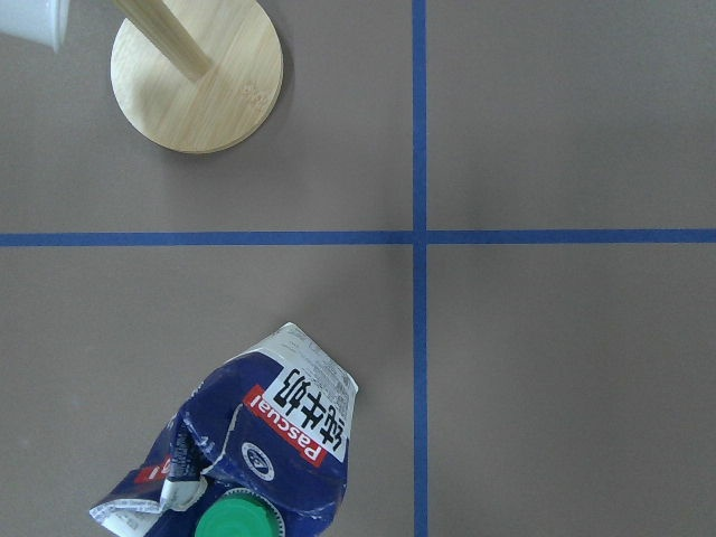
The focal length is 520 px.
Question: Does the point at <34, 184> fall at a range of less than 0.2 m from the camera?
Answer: no

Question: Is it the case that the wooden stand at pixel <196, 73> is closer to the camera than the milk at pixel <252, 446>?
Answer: no

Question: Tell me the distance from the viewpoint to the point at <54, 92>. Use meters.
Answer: In camera coordinates, the point at <54, 92> has a depth of 0.395 m.

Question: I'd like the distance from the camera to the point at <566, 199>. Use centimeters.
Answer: The camera is separated from the point at <566, 199> by 37.7 cm.

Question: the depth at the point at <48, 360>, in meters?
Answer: Along the camera's viewing axis, the point at <48, 360> is 0.396 m out.

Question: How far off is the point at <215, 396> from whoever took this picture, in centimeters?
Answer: The z-distance from the camera to the point at <215, 396> is 21.6 cm.

